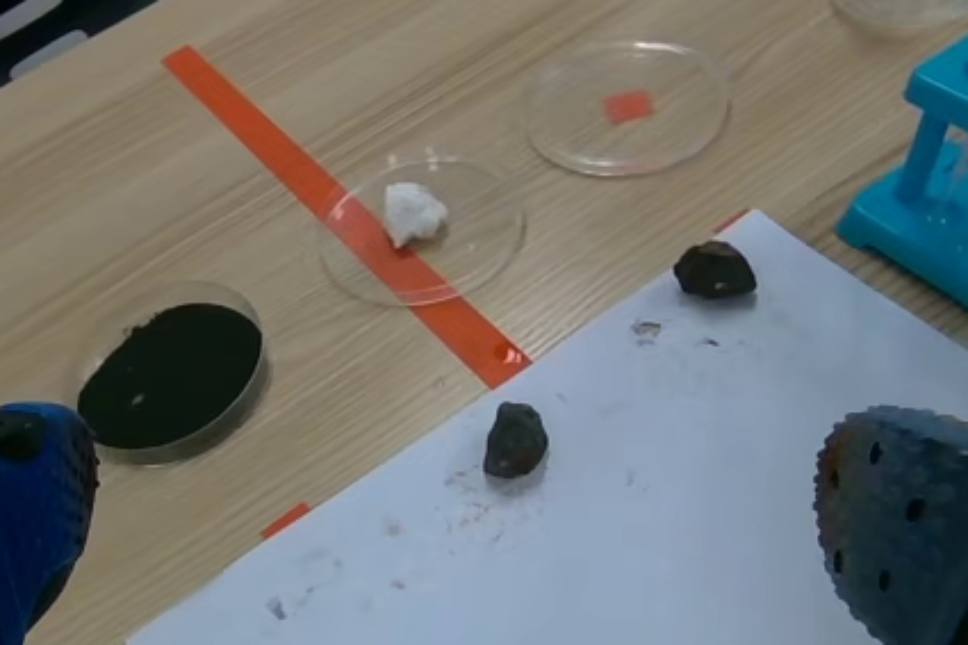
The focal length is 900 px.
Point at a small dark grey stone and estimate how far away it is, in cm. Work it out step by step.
Pixel: (518, 441)
Edges: (515, 404), (515, 477)
Span in the image = 477 - 404 = 73 px
Actual span ~ 2.6 cm
Depth = focal length * actual span / span in the image = 900 * 2.6 / 73 = 32.1 cm
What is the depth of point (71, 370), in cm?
39.6
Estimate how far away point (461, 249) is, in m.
0.388
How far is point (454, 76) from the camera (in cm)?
45.6
